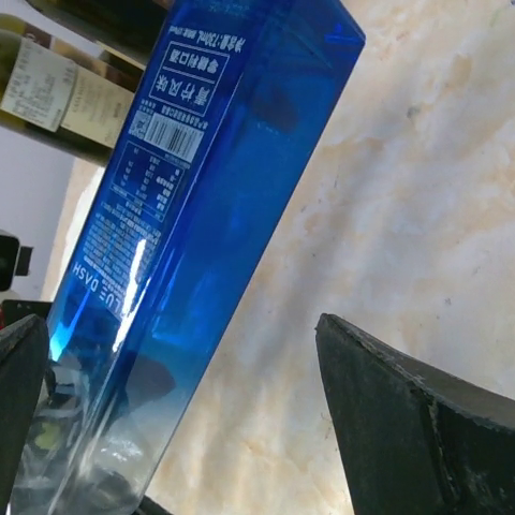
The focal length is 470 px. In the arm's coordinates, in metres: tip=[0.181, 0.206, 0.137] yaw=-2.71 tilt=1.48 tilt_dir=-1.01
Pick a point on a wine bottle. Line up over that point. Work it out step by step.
Wine bottle: pixel (120, 24)
Where the gripper would land: (416, 389)
Gap right in the picture ≈ -0.039 m
Gap up in the picture ≈ 0.199 m
Picture right, in the arm's axes = (cos(yaw), sin(yaw)) = (cos(-2.71), sin(-2.71)) = (-0.908, -0.418)
Picture up, in the arm's axes = (-sin(yaw), cos(yaw)) = (0.418, -0.908)
Move = gap right × picture right + gap up × picture up = -0.039 × (-0.908, -0.418) + 0.199 × (0.418, -0.908) = (0.119, -0.164) m
New position = tip + move = (0.181, 0.206) + (0.119, -0.164) = (0.300, 0.042) m
Length of the move = √(0.119² + (-0.164)²) = 0.203 m
Lined up before the move (within 0.02 m)? 0.203 ≥ 0.02, so no
